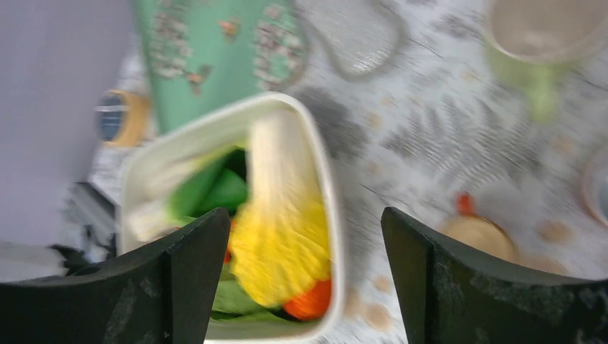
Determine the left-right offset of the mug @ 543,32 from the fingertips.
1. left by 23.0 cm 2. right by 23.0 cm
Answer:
2.
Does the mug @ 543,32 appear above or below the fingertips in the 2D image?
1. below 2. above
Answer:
2.
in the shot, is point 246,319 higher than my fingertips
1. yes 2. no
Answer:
2.
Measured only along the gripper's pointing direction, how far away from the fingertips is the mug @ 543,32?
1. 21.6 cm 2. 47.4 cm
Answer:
1.
